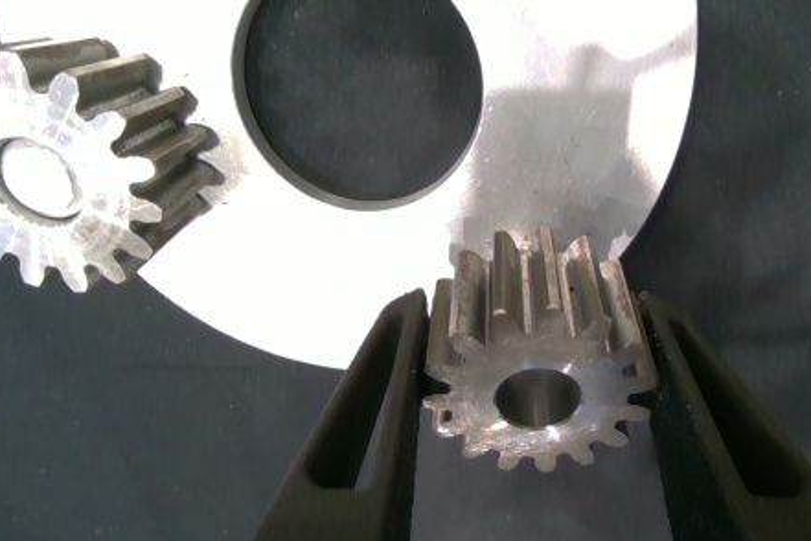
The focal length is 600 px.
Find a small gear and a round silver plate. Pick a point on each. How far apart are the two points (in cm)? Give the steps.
Small gear: at (61, 140), depth ≈ 10.0 cm
Round silver plate: at (285, 267), depth ≈ 14.4 cm
Difference in the image plane ≈ 2.9 cm
Depth difference = 14.4 - 10.0 = 4.4 cm
Straight-line distance = sqrt(difference in the image plane^2 + depth difference^2) = sqrt(2.9^2 + 4.4^2) = 5.3 cm
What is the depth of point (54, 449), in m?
0.18
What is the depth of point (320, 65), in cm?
12.5
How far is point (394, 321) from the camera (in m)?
0.11
